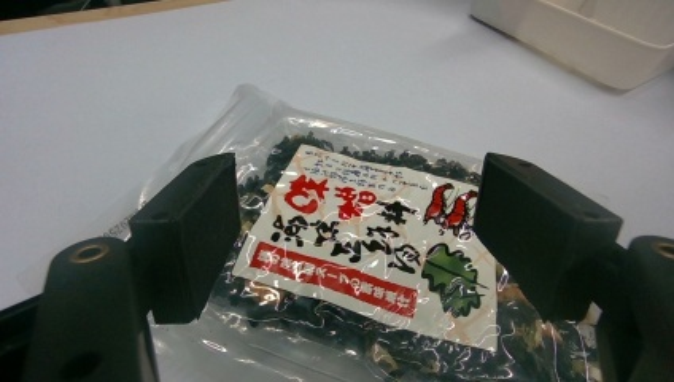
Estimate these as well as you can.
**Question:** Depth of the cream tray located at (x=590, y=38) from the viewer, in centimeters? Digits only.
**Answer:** 34.5

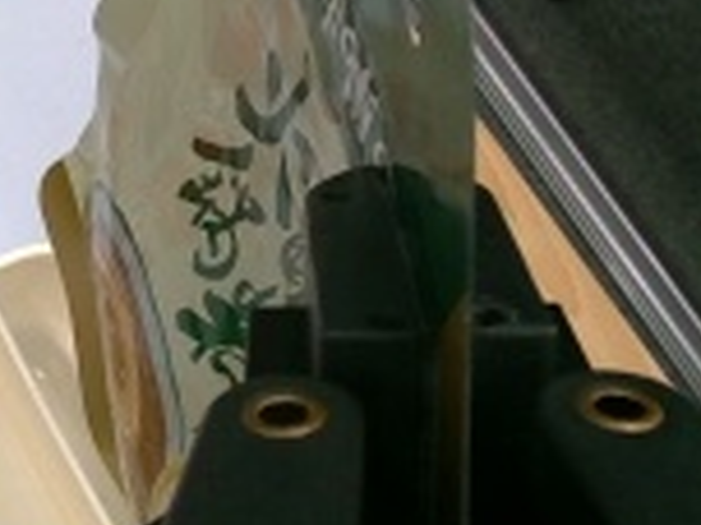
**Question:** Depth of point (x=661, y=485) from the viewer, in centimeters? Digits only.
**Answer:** 6.5

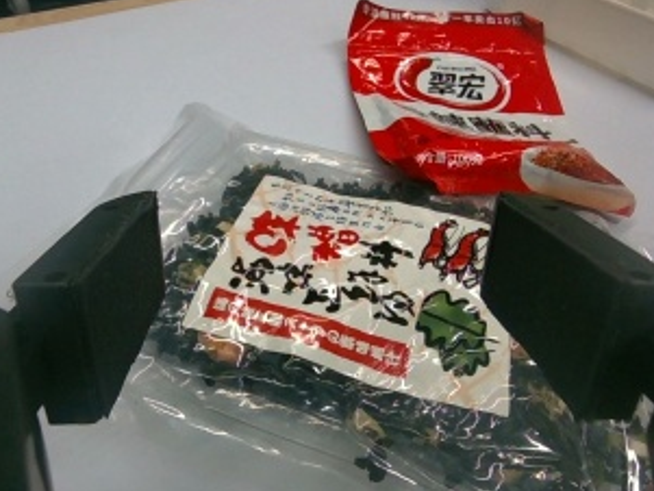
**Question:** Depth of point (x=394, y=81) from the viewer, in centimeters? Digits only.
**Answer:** 35.3

